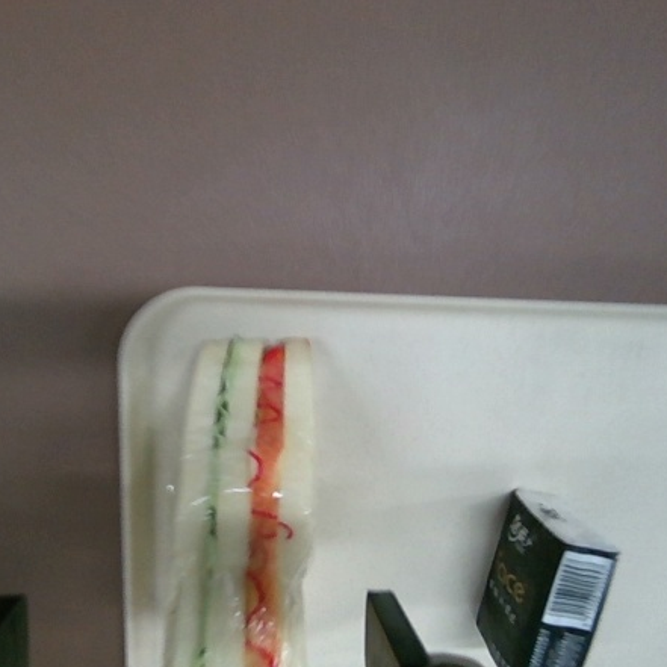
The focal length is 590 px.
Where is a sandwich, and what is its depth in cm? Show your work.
Pixel: (242, 531)
Edge pixels: (178, 531), (310, 534)
Size in pixels = sqrt((310 - 178)^2 + (534 - 531)^2) = 132 px
Real size: about 4.8 cm
Distance from the camera = focal length * real size / size in pixels = 590 * 4.8 / 132 = 21.5 cm
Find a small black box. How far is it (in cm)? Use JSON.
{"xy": [545, 578], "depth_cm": 23.1}
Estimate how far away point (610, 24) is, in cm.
24.6
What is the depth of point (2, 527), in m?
0.28
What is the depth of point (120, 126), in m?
0.25
